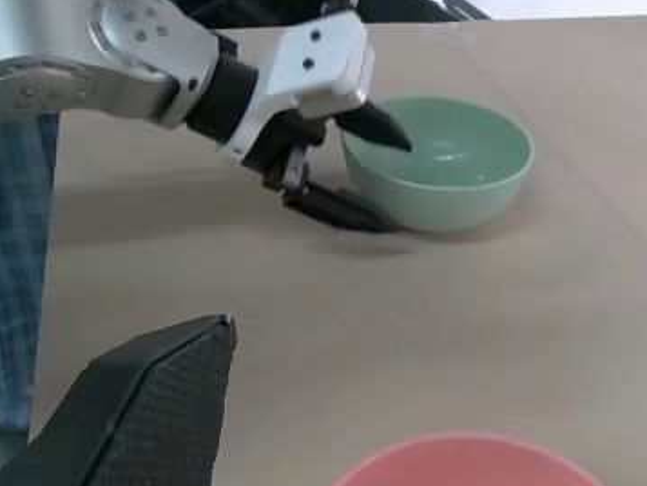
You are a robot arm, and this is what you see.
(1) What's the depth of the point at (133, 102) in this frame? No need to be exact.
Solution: 39 cm
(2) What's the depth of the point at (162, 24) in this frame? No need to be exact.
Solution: 39 cm
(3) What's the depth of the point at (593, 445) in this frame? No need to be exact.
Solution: 33 cm
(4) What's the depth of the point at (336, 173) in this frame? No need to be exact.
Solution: 51 cm
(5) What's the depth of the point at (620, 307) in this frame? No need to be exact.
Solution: 41 cm
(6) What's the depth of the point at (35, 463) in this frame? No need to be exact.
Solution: 7 cm
